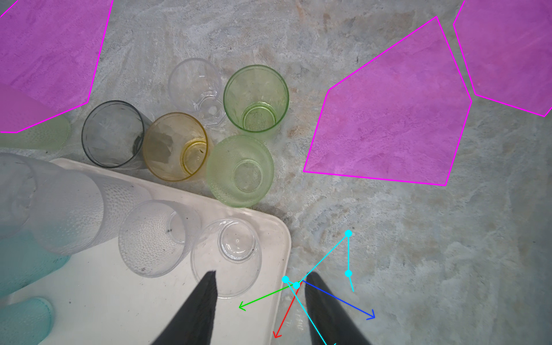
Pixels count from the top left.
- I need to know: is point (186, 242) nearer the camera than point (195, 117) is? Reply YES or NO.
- YES
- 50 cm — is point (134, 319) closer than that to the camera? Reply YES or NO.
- YES
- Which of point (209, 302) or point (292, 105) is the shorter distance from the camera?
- point (209, 302)
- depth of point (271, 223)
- 27.4 cm
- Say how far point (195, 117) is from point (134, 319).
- 28.4 cm
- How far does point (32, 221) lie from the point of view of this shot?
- 18.8 cm
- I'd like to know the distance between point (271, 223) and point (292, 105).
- 16.9 cm
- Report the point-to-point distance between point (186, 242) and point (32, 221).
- 14.9 cm
